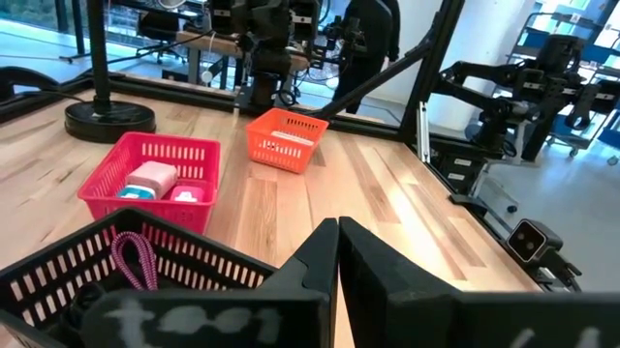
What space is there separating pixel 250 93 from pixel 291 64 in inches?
5.41

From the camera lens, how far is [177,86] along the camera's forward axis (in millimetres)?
758

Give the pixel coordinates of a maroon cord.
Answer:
(131, 260)

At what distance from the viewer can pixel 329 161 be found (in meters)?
0.589

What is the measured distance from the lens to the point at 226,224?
36.1 centimetres

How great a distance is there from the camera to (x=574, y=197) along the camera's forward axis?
3.162 m

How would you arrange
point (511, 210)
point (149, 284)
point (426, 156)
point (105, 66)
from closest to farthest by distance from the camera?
1. point (149, 284)
2. point (105, 66)
3. point (426, 156)
4. point (511, 210)

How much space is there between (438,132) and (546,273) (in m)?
0.540

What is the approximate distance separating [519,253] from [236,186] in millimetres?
394

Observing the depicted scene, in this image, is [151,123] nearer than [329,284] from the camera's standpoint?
No

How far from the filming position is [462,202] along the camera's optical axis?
1.770 feet

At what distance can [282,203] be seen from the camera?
0.426 metres

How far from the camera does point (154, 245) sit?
0.873 ft

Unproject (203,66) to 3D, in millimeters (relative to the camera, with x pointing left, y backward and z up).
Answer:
(864, -2487, 886)

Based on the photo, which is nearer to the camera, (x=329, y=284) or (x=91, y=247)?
(x=329, y=284)

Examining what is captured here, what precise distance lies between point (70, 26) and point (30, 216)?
4654 mm

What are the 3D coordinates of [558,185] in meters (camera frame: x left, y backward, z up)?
(-2.685, -3.386, -0.086)

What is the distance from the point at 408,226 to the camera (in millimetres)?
441
